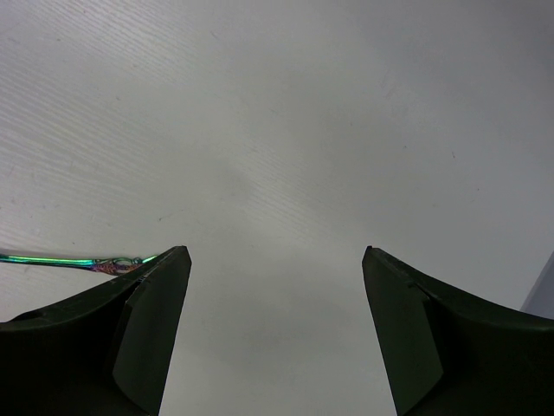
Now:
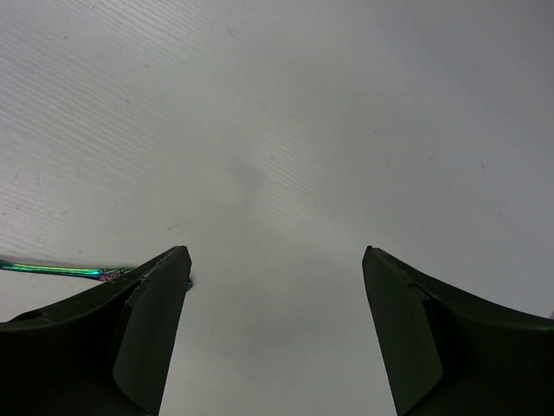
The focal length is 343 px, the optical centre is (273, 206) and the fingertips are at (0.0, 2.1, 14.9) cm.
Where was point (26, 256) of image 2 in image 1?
[20, 248]
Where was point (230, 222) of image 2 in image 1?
[220, 213]
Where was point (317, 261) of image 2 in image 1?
[309, 259]
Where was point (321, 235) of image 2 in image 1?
[312, 233]
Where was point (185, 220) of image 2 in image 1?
[175, 211]
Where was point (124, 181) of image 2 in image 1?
[115, 174]
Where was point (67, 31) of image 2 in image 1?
[60, 34]
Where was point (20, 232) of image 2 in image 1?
[15, 225]
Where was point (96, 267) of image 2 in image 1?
[89, 258]
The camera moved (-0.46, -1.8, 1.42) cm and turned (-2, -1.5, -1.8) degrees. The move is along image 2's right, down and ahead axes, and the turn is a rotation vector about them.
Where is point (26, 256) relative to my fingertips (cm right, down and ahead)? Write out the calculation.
Same point in image 1: (20, 248)
Lens distortion: small
Without the rotation = (20, 248) rotated by (2, 1.5, 1.8) degrees = (33, 228)
Disparity in y = 228 - 256 = -28 px
Pixels from centre = 228 - 206 = 22 px
Depth = (focal length * move down - pixels from centre * move ahead) / disparity = (343 * (-1.8) - 22 * 1.42) / (-28) = (-617.4 - 31.24) / (-28) = -648.64 / (-28) = 23.2 cm
Right of the camera ~ -17.1 cm
Down from the camera ~ 3.4 cm
From the fingertips = (right, down, depth) - fingertips = (-17.1, 3.4, 23.2) - (0.0, 2.1, 14.9) = (-17.1, 1.3, 8.3) cm
Between the fingers? no
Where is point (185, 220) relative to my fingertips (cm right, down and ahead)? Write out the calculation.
Same point in image 1: (175, 211)
Lens distortion: small
Without the rotation = (175, 211) rotated by (2, 1.5, 1.8) degrees = (185, 196)
Disparity in y = 196 - 220 = -24 px
Pixels from centre = 196 - 206 = -10 px
Depth = (focal length * move down - pixels from centre * move ahead) / disparity = (343 * (-1.8) - (-10) * 1.42) / (-24) = (-617.4 - (-14.2)) / (-24) = -603.2 / (-24) = 25.1 cm
Right of the camera = (x - centre x) * depth / focal length = (185 - 273) * 25.1 / 343 = -6.4 cm
Down from the camera = (y - centre y) * depth / focal length = (220 - 206) * 25.1 / 343 = 1.0 cm
From the fingertips = (right, down, depth) - fingertips = (-6.4, 1.0, 25.1) - (0.0, 2.1, 14.9) = (-6.4, -1.1, 10.2) cm
Between the fingers? no
